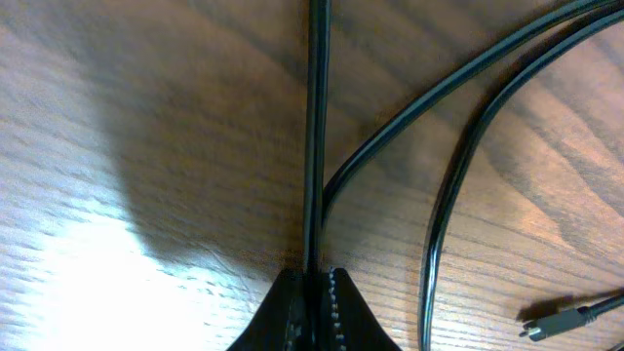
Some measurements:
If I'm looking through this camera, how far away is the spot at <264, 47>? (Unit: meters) about 0.071 m
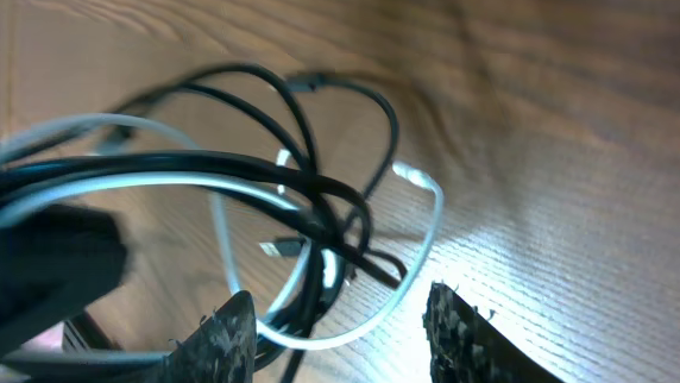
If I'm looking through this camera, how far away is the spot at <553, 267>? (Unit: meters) about 0.185 m
